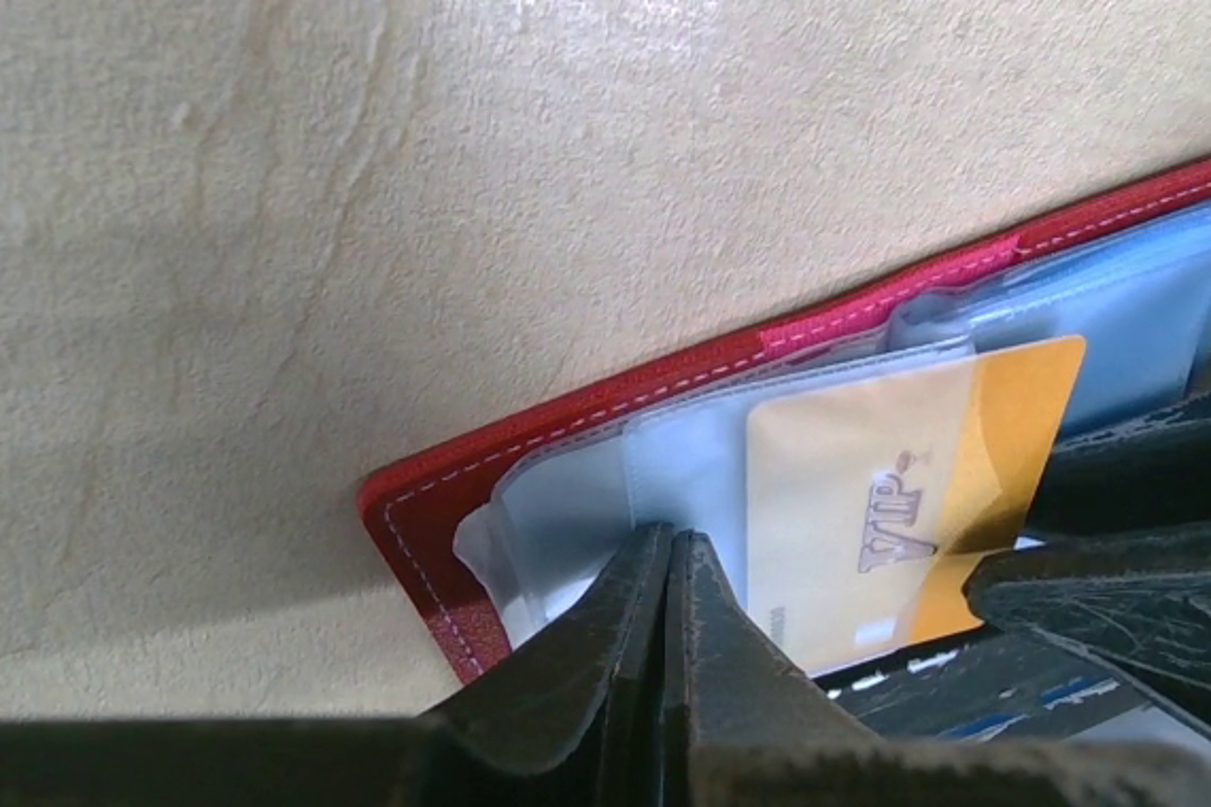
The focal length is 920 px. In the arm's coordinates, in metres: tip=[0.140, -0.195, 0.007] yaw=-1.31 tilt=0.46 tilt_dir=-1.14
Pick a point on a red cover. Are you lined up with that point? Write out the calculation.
Red cover: pixel (425, 491)
Going straight down, the gripper lands at: (658, 522)
Error right in the picture: about -0.033 m
Error up in the picture: about 0.030 m
Picture right, in the arm's axes = (cos(yaw), sin(yaw)) = (cos(-1.31), sin(-1.31)) = (0.258, -0.966)
Picture up, in the arm's axes = (-sin(yaw), cos(yaw)) = (0.966, 0.258)
Move = error right * picture right + error up * picture up = -0.033 * (0.258, -0.966) + 0.030 * (0.966, 0.258) = (0.020, 0.040) m
New position = tip + move = (0.140, -0.195) + (0.020, 0.040) = (0.160, -0.155) m
Length of the move = sqrt(0.020^2 + 0.040^2) = 0.045 m
Lined up (within 0.02 m)? 0.045 >= 0.02, so no
